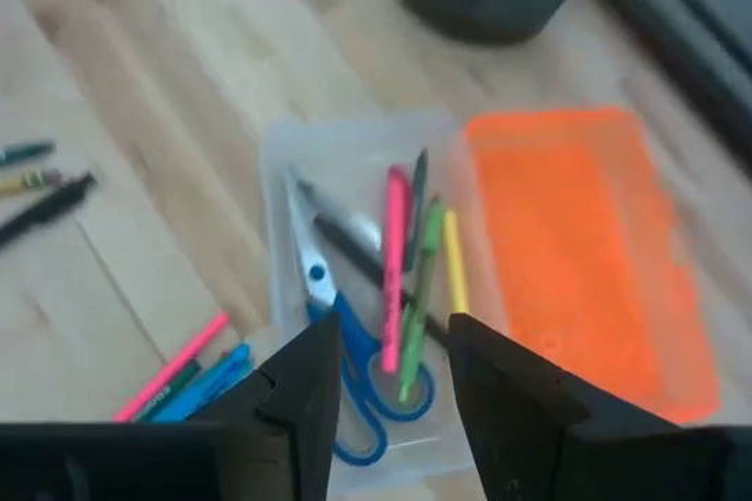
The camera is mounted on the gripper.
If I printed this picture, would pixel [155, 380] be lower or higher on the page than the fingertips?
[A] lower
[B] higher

[A]

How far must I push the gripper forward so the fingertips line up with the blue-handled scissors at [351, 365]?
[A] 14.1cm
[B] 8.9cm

[A]

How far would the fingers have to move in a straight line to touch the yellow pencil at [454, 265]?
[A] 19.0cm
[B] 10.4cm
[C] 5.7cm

[A]

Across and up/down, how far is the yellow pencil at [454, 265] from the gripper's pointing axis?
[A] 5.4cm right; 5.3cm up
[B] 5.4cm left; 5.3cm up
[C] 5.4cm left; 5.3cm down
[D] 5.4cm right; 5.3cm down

[D]

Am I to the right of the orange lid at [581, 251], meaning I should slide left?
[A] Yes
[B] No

[B]

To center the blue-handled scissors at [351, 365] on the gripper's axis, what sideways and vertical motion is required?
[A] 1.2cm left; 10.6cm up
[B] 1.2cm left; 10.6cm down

[B]

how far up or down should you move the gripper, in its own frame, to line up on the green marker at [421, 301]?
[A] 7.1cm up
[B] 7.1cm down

[B]

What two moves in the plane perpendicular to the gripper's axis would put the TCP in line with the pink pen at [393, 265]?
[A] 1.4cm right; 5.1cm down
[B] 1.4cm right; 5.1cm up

[A]

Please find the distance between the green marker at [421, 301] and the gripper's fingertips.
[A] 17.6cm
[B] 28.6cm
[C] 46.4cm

[A]

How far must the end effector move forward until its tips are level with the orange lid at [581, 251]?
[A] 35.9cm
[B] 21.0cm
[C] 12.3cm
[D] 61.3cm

[B]

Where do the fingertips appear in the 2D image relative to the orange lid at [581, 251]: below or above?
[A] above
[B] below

[B]

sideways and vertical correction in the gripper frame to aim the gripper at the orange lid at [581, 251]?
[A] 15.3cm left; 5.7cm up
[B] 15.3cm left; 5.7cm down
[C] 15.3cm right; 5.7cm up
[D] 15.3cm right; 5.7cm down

[D]

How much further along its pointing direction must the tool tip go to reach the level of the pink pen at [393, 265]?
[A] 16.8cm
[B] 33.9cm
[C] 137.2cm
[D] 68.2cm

[A]

